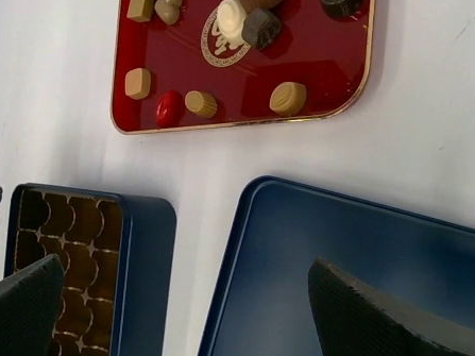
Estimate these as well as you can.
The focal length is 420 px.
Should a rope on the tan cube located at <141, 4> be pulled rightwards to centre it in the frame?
Yes.

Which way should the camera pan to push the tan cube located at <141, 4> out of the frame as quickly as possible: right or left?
Right.

